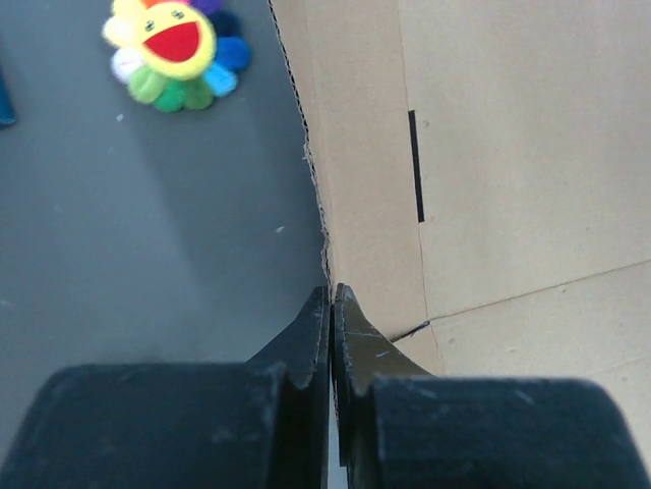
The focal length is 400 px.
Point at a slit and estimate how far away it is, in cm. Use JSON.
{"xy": [412, 112], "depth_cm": 21.4}
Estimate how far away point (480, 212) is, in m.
0.230
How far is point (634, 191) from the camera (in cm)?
24.7
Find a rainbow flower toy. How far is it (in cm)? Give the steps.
Pixel: (181, 53)
Opposite edges: (114, 56), (250, 56)
Size in pixels = 250 - 114 = 136 px
Actual size: about 7.0 cm
Distance from the camera = focal length * actual size / size in pixels = 400 * 7.0 / 136 = 20.6 cm
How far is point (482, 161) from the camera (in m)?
0.226
